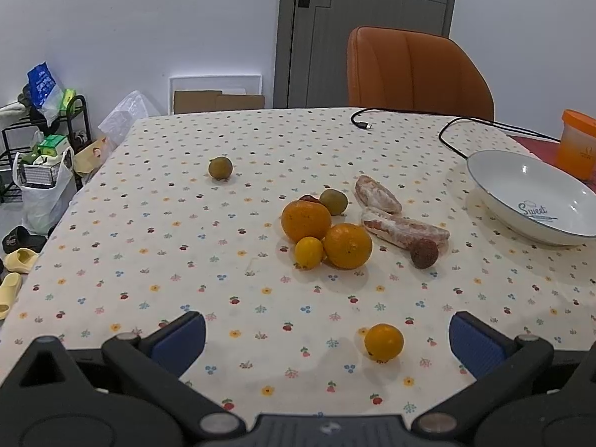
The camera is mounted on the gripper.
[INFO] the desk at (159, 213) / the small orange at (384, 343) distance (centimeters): 26
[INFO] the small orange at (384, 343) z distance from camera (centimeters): 23
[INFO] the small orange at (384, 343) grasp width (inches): 1
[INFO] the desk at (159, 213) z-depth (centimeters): 35
